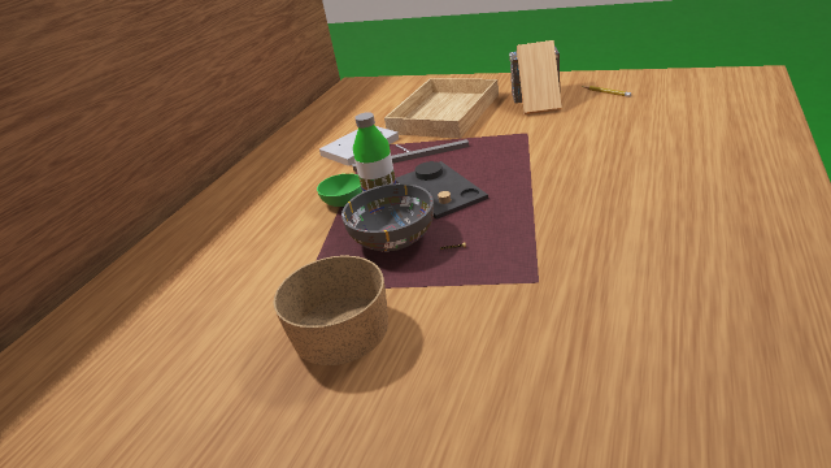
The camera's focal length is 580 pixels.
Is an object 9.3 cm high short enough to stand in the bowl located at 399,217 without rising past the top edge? No
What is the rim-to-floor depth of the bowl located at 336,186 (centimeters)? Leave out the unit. 3.2
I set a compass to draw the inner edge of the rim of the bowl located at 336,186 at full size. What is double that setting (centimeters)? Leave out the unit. 7.8
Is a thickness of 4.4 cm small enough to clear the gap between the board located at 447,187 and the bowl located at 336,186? Yes
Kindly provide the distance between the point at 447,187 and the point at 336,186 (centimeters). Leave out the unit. 20.6
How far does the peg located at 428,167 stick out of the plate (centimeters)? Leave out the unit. 1.2
